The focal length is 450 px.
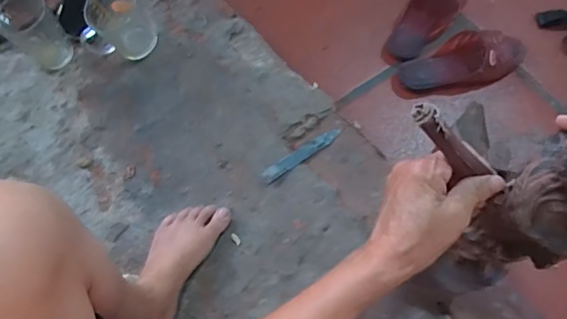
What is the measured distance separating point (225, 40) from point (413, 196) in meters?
0.480

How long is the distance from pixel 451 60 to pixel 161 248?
22.95 inches

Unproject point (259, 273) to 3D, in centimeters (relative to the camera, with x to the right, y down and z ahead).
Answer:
(-3.4, 16.2, 64.0)

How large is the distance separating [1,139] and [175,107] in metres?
0.289

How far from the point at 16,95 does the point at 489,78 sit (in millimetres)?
798

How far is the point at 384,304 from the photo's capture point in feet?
1.994

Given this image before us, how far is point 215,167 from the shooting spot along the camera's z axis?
2.248 feet

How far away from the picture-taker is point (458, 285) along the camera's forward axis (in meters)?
0.504

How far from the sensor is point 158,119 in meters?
0.707

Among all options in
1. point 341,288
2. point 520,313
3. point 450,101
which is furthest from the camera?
point 450,101

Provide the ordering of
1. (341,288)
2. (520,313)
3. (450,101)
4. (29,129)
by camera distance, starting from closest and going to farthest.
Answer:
(341,288), (520,313), (29,129), (450,101)

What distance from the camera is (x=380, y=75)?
0.843 metres

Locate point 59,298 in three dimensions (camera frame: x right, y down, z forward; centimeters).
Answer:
(-12.6, 7.9, 24.5)

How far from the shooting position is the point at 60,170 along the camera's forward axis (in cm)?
68.2

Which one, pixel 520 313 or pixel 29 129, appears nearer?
pixel 520 313

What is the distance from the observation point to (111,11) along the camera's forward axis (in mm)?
720

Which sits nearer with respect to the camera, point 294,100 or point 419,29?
point 294,100

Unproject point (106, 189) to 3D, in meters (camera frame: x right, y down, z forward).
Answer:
(-0.274, 0.046, 0.679)

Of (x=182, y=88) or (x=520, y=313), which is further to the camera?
(x=182, y=88)

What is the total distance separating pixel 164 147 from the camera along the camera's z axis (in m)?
0.695

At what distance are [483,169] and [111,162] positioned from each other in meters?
0.531

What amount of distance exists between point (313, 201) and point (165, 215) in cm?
22.1

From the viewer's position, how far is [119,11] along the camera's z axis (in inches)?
28.55
